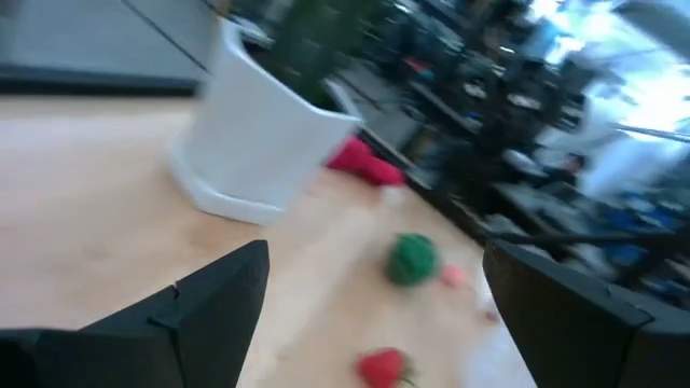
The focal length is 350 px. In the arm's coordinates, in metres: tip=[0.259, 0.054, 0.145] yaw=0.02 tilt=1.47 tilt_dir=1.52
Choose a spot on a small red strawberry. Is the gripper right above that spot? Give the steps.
Small red strawberry: at (384, 370)
Spot straight below the gripper: below the picture
Error right in the picture ≈ 0.115 m
Error up in the picture ≈ 0.092 m
Picture right, in the arm's axes = (cos(yaw), sin(yaw)) = (cos(0.02), sin(0.02)) = (1.000, 0.020)
Picture up, in the arm's axes = (-sin(yaw), cos(yaw)) = (-0.020, 1.000)
Move = error right × picture right + error up × picture up = 0.115 × (1.000, 0.020) + 0.092 × (-0.020, 1.000) = (0.113, 0.094) m
New position = tip + move = (0.259, 0.054) + (0.113, 0.094) = (0.372, 0.148) m
Distance to move = √(0.113² + 0.094²) = 0.147 m
Lined up (within 0.02 m)? 0.147 ≥ 0.02, so no
